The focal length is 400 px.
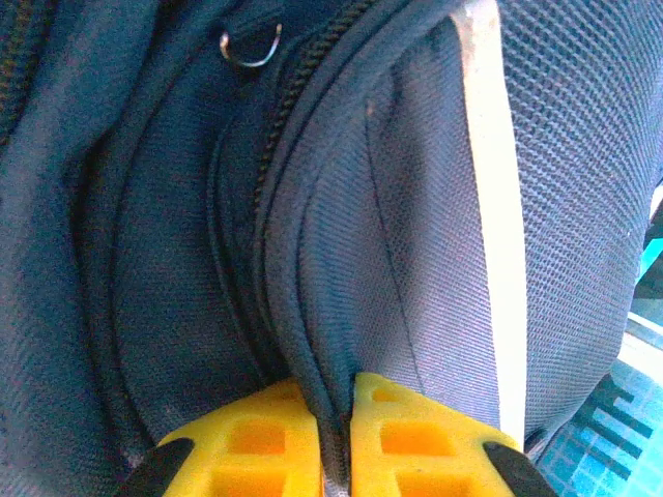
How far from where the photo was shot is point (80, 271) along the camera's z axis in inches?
3.06

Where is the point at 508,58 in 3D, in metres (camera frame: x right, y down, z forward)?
(0.034, -0.037, 0.077)

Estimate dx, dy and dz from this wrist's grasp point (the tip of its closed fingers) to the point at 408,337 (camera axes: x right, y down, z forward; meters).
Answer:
(0.017, -0.013, 0.003)

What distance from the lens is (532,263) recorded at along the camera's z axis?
10.6cm

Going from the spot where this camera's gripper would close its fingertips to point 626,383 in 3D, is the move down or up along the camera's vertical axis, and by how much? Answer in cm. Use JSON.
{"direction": "down", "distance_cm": 22.4}

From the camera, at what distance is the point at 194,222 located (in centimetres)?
7.9

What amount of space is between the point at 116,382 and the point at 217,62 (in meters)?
0.068

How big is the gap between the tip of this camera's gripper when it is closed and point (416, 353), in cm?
2.2

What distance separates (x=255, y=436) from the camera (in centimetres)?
7.0

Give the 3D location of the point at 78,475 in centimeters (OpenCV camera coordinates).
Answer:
(-5.0, 4.5, 7.9)

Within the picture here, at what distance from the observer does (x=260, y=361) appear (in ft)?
0.283

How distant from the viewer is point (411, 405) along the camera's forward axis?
2.91 inches

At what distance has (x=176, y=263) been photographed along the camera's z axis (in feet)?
0.258

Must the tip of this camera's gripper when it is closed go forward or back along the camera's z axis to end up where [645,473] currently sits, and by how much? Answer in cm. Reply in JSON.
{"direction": "forward", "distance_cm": 59.1}

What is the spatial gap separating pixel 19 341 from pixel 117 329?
16 millimetres

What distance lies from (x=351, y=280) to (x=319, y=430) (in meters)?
0.028

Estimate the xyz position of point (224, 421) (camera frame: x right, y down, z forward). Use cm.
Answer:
(-1.8, 3.0, 6.8)

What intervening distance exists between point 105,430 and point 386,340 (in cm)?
6.3

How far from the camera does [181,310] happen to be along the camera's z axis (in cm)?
8.1

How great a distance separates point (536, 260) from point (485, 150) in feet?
0.127

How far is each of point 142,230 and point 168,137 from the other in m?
0.019

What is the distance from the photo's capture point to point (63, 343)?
75mm
